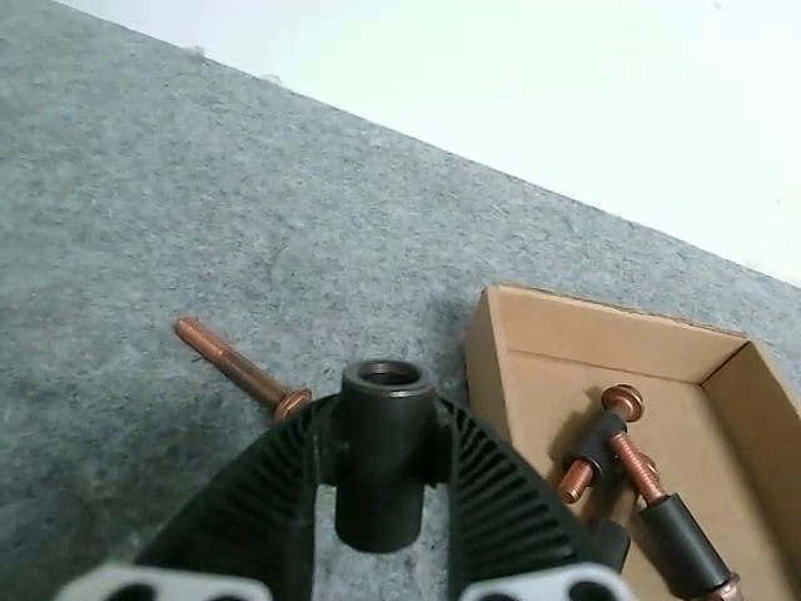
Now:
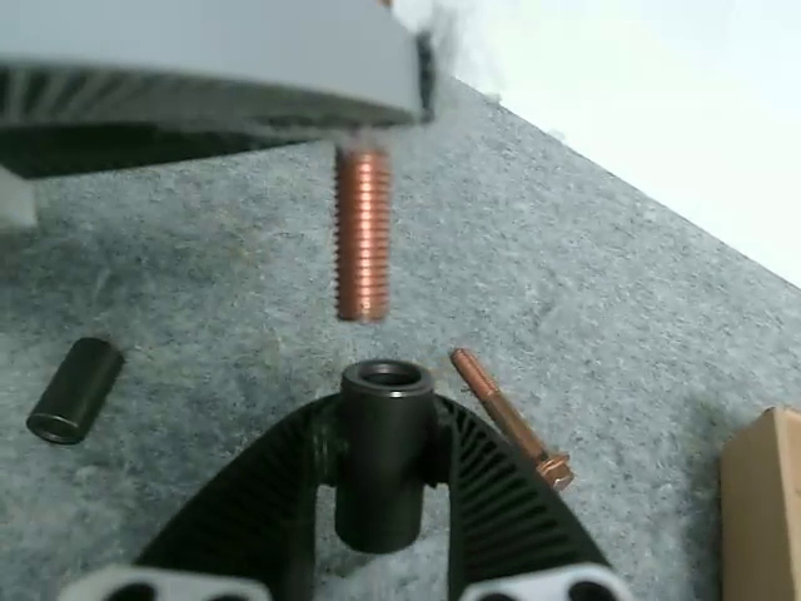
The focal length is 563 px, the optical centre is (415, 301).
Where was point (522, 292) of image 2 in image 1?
[251, 244]
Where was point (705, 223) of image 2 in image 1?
[430, 138]
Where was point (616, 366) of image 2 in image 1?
[358, 291]
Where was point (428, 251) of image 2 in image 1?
[135, 226]
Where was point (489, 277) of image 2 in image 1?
[211, 237]
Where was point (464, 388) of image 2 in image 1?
[195, 358]
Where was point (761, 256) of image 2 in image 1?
[484, 157]
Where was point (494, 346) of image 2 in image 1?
[225, 306]
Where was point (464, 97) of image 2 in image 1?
[161, 55]
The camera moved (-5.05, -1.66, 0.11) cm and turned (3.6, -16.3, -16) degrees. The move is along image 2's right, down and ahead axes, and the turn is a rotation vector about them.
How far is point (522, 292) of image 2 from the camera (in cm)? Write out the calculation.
In image 1: (251, 244)
Lens distortion: small
With the camera's turn undone = (251, 244) rotated by (-3.6, 16.3, 16) degrees = (430, 261)
Disparity in x = 430 - 522 = -92 px
Pixels from centre = 430 - 415 = 15 px
Depth = (focal length * move right - pixels from centre * move ahead) / disparity = (563 * (-5.05) - 15 * 0.11) / (-92) = (-2843.15 - 1.65) / (-92) = -2844.8 / (-92) = 30.9 cm
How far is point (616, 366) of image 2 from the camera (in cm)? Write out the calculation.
In image 1: (358, 291)
Lens distortion: small
With the camera's turn undone = (358, 291) rotated by (-3.6, 16.3, 16) degrees = (518, 333)
Disparity in x = 518 - 616 = -98 px
Pixels from centre = 518 - 415 = 103 px
Depth = (focal length * move right - pixels from centre * move ahead) / disparity = (563 * (-5.05) - 103 * 0.11) / (-98) = (-2843.15 - 11.33) / (-98) = -2854.48 / (-98) = 29.1 cm
